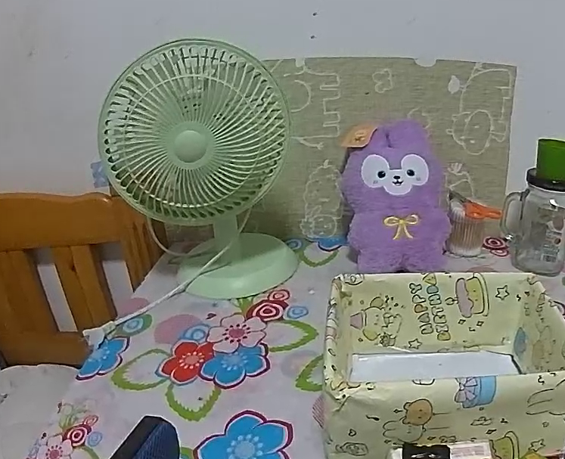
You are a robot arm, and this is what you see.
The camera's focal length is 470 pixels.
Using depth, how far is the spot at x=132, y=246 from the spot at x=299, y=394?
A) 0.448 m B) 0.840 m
A) 0.448 m
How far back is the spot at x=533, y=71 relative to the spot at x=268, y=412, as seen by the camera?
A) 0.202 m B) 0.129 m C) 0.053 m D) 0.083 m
A) 0.202 m
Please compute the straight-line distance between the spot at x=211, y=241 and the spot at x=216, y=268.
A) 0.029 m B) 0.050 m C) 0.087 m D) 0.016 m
C) 0.087 m
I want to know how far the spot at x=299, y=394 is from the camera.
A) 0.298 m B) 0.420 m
B) 0.420 m
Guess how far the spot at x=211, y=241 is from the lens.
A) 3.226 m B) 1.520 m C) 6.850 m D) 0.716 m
D) 0.716 m
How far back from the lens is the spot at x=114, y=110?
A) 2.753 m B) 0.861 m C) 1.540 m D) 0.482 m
D) 0.482 m
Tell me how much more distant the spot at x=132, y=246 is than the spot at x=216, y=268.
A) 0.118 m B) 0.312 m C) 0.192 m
A) 0.118 m
